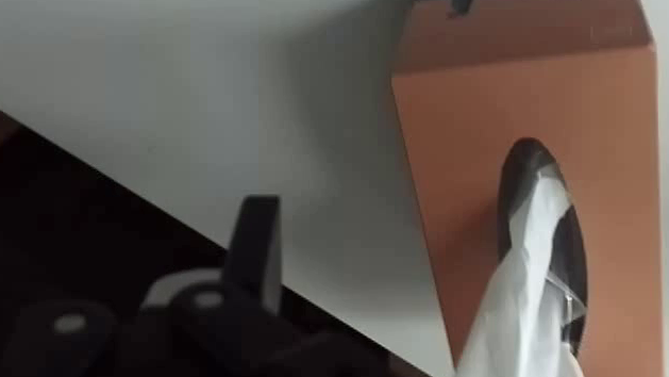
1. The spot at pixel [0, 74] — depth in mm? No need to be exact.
551 mm
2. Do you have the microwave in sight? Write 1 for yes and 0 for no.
0
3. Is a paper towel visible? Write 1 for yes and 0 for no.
1
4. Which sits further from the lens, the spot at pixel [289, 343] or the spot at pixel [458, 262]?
the spot at pixel [458, 262]
